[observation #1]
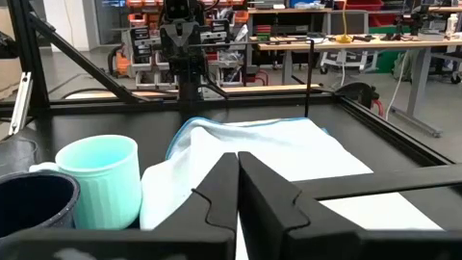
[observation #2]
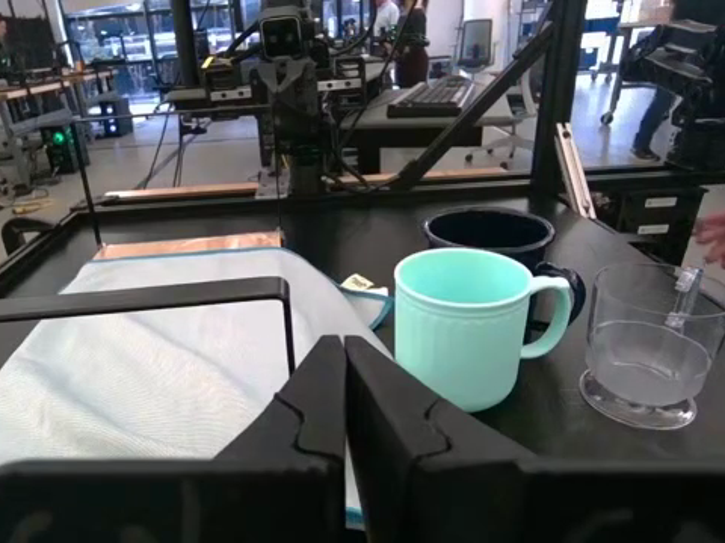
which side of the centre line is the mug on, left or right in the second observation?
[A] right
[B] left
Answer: [A]
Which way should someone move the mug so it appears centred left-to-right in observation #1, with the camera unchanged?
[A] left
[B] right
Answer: [B]
